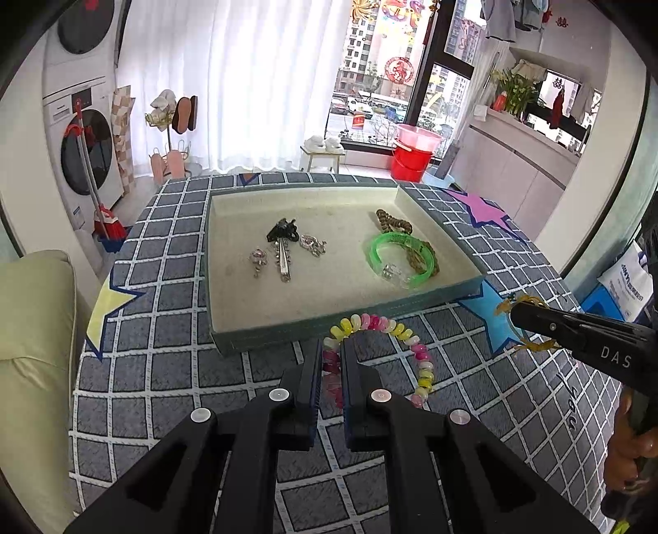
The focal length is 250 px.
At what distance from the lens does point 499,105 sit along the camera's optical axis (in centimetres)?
135.7

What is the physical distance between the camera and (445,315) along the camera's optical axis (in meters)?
0.25

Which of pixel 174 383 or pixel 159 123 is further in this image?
pixel 159 123

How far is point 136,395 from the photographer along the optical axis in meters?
0.14

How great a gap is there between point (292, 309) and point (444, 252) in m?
0.22

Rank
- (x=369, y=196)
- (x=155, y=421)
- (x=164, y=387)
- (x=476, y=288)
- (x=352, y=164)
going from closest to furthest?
(x=155, y=421), (x=164, y=387), (x=476, y=288), (x=369, y=196), (x=352, y=164)

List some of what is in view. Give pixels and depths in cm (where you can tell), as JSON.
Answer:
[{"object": "cream sofa", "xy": [29, 329]}, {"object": "black clip", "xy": [282, 232], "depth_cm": 27.8}, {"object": "yellow star", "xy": [107, 304]}, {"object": "bronze chain", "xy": [395, 224]}, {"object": "green bangle", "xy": [401, 257]}, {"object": "shallow cream-lined tray", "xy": [346, 308]}]

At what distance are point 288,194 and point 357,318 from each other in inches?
9.55

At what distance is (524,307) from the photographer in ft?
0.47

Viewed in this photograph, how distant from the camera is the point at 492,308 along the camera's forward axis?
10.65 inches

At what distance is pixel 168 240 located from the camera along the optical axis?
0.858ft

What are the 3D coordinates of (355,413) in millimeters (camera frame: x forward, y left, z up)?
(72, -7, -42)

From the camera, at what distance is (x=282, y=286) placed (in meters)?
0.24

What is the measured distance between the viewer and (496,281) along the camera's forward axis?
0.31 m

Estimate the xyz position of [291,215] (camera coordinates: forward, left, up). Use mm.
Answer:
(325, 52, 86)

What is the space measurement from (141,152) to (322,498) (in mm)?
2101

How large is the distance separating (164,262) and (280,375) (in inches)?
7.15

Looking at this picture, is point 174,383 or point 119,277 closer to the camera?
point 174,383
